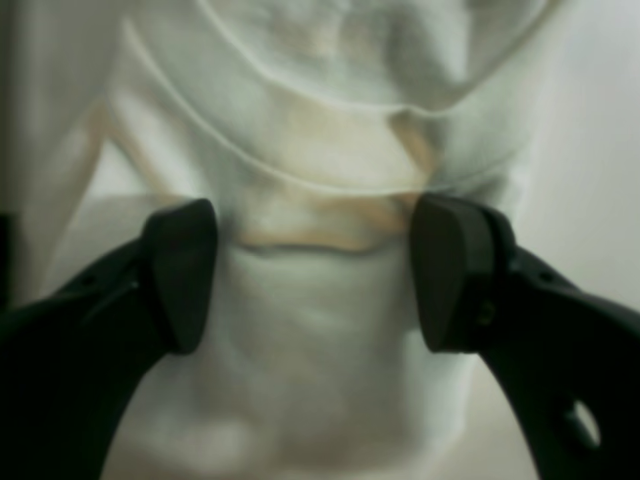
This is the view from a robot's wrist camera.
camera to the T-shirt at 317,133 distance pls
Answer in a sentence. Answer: The distance between the lens and the T-shirt at 317,133 is 11.2 cm.
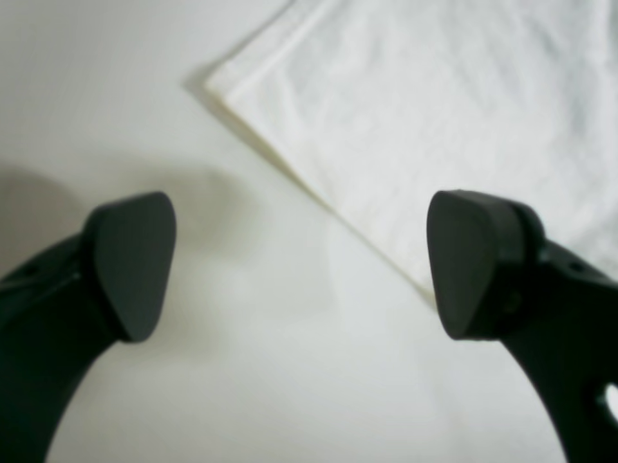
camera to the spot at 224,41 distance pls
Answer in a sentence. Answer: The distance between the lens and the spot at 224,41 is 21.5 cm.
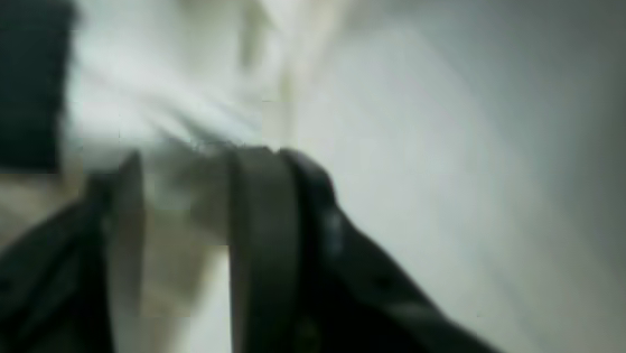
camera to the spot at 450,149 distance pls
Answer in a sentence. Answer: The distance between the lens and the spot at 450,149 is 16.8 cm.
